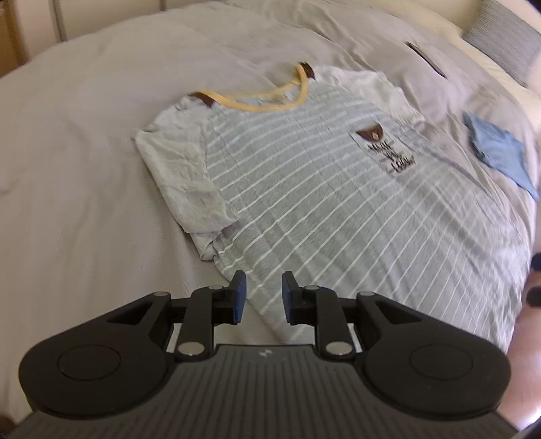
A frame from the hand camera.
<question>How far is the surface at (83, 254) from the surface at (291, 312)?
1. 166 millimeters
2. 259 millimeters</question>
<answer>2</answer>
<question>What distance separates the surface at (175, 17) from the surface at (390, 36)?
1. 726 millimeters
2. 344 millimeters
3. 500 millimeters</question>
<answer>1</answer>
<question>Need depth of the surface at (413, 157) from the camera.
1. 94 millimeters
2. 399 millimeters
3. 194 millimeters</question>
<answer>2</answer>
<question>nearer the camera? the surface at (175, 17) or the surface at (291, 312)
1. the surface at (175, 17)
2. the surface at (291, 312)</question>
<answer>2</answer>
